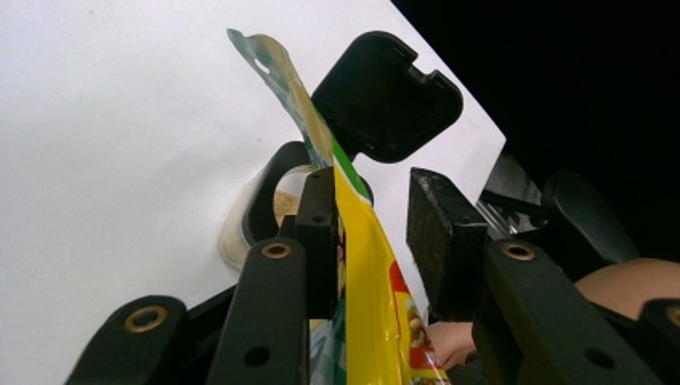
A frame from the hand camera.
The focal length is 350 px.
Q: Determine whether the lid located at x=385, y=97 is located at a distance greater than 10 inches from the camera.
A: No.
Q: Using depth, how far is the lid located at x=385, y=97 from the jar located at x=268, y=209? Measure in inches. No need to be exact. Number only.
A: 4
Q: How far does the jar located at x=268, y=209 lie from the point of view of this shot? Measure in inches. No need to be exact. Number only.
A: 8
